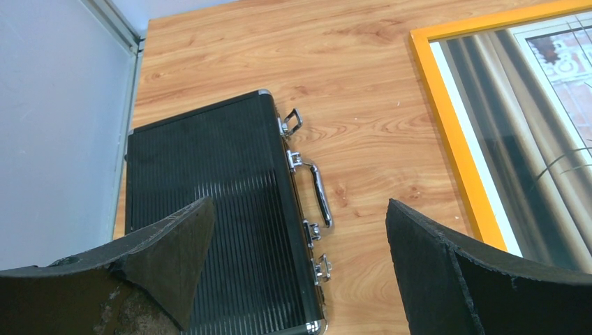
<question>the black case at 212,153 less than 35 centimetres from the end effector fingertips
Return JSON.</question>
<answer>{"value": true}</answer>
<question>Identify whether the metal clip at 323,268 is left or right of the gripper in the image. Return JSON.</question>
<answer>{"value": "right"}</answer>
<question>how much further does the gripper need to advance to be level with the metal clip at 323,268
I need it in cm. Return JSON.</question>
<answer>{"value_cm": 3.5}</answer>
